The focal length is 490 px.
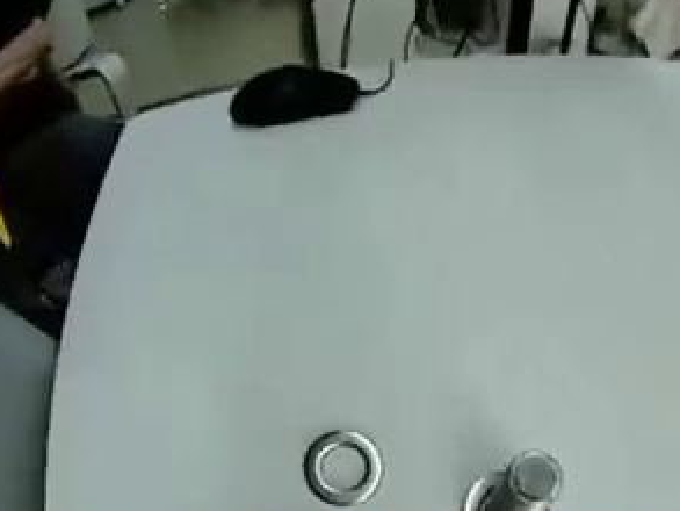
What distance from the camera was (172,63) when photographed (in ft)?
8.205

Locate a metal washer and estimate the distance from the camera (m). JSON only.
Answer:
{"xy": [344, 468], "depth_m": 0.211}

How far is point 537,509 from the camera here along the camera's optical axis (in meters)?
0.134

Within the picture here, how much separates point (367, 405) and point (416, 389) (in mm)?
26

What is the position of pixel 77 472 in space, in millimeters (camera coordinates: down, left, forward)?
(111, 150, 223)

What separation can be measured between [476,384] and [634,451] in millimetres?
88

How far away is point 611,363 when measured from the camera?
0.748ft

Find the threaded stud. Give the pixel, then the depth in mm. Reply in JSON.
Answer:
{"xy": [523, 495], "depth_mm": 131}

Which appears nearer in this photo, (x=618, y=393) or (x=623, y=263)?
(x=618, y=393)

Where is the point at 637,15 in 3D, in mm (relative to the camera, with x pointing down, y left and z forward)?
(-1126, -1241, 1702)

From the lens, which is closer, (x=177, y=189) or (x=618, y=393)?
(x=618, y=393)

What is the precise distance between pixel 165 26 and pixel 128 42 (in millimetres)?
275

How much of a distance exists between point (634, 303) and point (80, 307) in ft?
1.175

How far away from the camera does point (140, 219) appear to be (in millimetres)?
356

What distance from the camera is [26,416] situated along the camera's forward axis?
0.248 meters

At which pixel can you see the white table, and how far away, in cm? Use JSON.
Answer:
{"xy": [627, 275], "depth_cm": 26.6}

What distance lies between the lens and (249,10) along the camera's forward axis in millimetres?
2945

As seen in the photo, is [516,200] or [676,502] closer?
[676,502]

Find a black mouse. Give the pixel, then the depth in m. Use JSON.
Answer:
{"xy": [293, 96], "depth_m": 0.407}

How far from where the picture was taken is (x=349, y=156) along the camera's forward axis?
372mm

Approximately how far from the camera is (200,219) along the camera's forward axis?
344 millimetres
